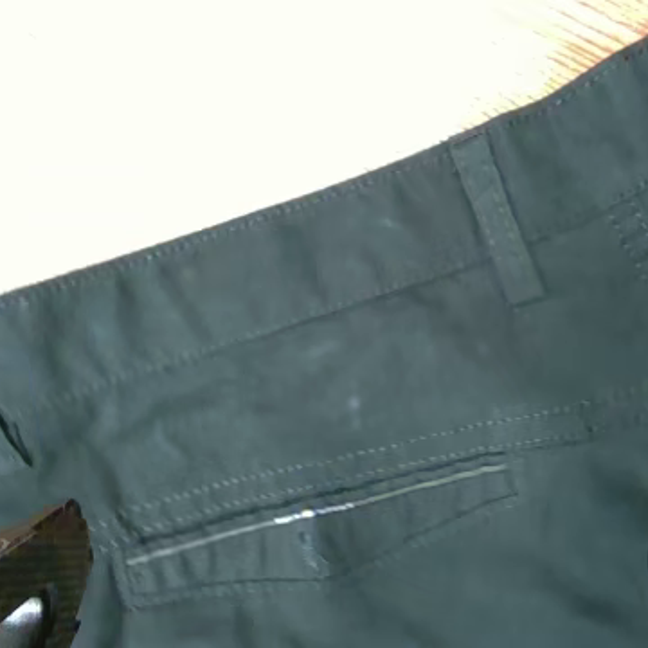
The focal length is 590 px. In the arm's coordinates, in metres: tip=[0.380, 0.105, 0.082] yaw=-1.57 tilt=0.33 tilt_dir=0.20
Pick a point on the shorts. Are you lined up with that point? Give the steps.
Shorts: at (519, 362)
Going straight down, the gripper lands at: (392, 392)
Gap right in the image: about 0.040 m
Gap up in the image: about 0.010 m
Image right, in the arm's axes = (cos(yaw), sin(yaw)) = (cos(-1.57), sin(-1.57)) = (0.001, -1.000)
Image up, in the arm's axes = (-sin(yaw), cos(yaw)) = (1.000, 0.001)
Move = gap right * image right + gap up * image up = 0.040 * (0.001, -1.000) + 0.010 * (1.000, 0.001) = (0.010, -0.040) m
New position = tip + move = (0.380, 0.105) + (0.010, -0.040) = (0.390, 0.065) m
Length of the move = sqrt(0.010^2 + (-0.040)^2) = 0.041 m
Lined up (within 0.02 m)? 0.041 >= 0.02, so no
